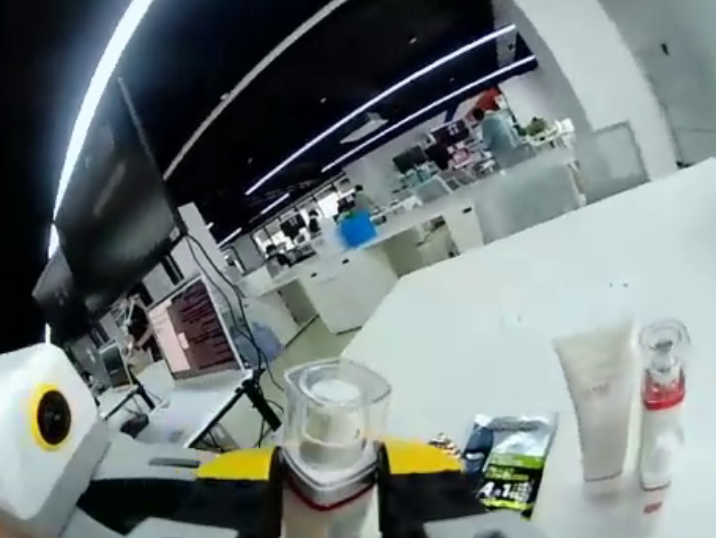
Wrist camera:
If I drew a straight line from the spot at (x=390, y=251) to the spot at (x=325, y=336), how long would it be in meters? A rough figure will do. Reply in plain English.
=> Around 1.1 m, point to point.
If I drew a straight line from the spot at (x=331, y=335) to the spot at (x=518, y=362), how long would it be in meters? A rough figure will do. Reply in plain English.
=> Around 2.9 m, point to point.
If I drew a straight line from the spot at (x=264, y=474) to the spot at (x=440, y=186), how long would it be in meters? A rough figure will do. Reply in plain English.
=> Around 3.6 m, point to point.
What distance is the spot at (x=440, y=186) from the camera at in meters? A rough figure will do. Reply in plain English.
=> Approximately 3.4 m.
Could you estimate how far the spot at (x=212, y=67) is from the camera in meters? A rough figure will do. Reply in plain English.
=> I'd say 2.2 m.
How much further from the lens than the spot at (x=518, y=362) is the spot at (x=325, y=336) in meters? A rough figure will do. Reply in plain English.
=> That's about 2.9 m.
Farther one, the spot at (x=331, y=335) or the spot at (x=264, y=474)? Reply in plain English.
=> I'd go with the spot at (x=331, y=335).
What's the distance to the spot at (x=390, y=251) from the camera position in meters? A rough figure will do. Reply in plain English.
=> Around 3.1 m.
